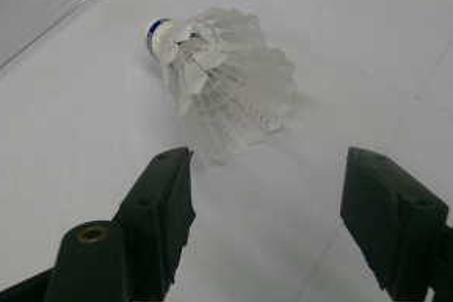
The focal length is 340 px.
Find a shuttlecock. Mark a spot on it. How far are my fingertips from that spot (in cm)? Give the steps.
Where the fingertips would meet: pixel (267, 185), depth ≈ 11.2 cm
Shuttlecock: pixel (221, 82), depth ≈ 21.0 cm
Ahead = object depth - fingertip depth = 21.0 - 11.2 = 9.8 cm
Right of the fingertips ≈ -2.0 cm
Down from the fingertips ≈ -5.8 cm
Total distance = sqrt(ahead^2 + right^2 + down^2) = sqrt(9.8^2 + (-2.0)^2 + (-5.8)^2) = 11.6 cm
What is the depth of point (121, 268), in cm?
6.1
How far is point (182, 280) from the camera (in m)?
0.161
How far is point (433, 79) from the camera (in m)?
0.200
